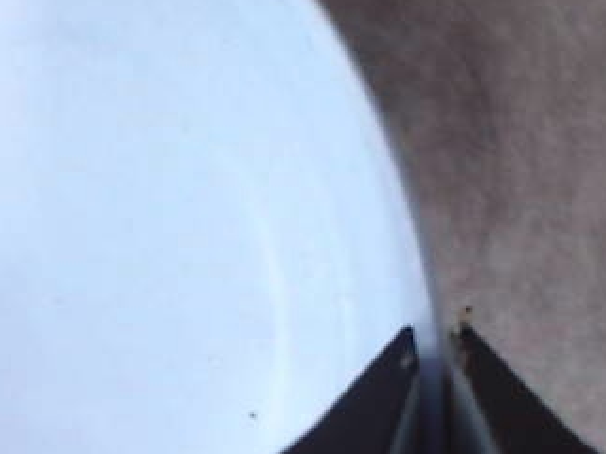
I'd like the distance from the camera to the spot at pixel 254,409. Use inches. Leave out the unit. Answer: 7
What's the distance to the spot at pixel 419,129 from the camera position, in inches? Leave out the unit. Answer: 10
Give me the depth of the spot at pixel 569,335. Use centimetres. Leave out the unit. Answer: 23
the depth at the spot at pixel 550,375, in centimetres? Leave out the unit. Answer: 24
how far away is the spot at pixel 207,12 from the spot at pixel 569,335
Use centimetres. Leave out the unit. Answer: 14
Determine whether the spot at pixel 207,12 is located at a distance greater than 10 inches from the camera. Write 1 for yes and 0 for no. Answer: 0
